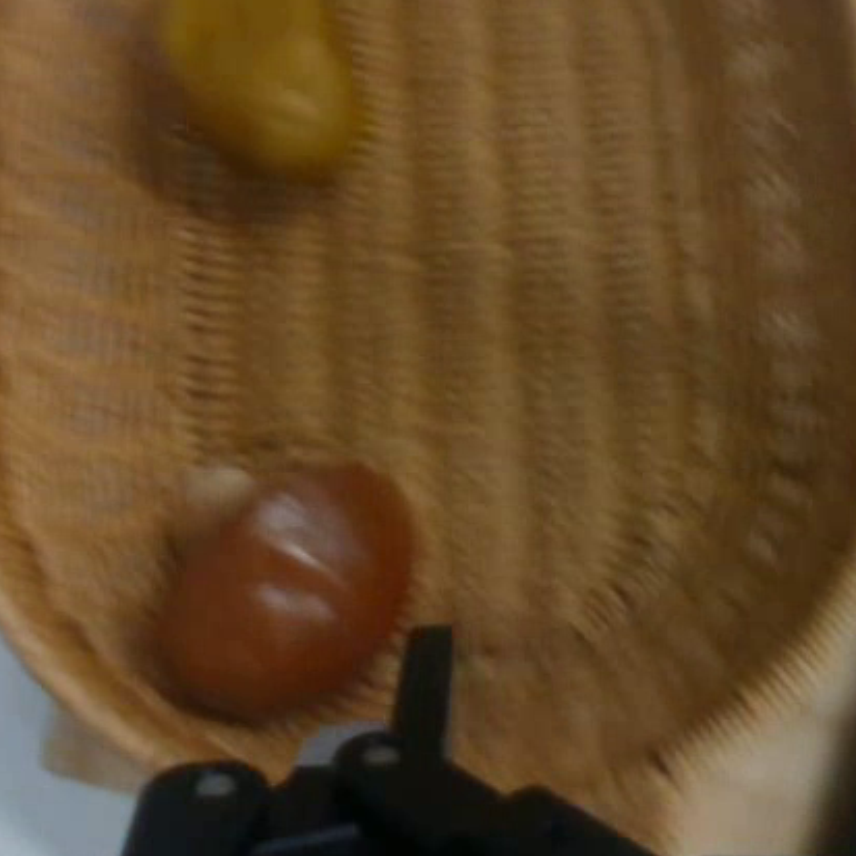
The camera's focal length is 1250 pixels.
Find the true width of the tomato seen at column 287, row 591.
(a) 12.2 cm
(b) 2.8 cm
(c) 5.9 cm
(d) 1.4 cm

(c)

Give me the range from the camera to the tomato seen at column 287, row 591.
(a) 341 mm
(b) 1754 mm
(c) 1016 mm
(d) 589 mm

(a)

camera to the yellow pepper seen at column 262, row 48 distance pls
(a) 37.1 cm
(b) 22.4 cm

(a)

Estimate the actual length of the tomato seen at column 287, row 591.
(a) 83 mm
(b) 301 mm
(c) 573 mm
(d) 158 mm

(a)

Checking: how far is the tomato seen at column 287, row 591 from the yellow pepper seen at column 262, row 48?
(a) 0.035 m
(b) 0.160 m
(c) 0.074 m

(b)

